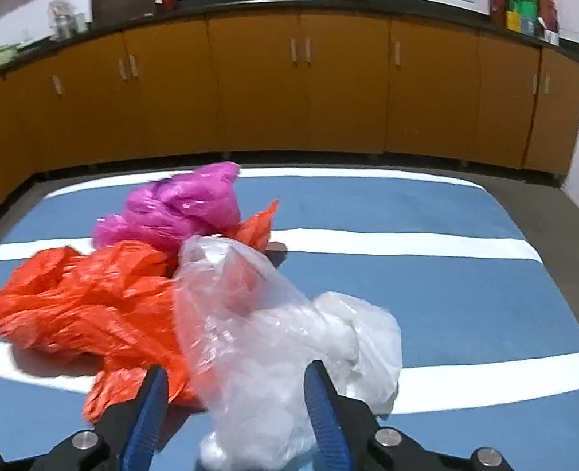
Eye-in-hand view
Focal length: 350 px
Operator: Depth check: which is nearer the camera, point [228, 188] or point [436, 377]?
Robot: point [436, 377]
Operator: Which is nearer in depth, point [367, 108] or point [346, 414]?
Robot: point [346, 414]
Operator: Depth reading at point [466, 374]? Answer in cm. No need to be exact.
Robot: 18
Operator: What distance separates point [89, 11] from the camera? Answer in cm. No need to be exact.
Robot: 156
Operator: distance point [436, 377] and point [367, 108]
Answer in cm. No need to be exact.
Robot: 148
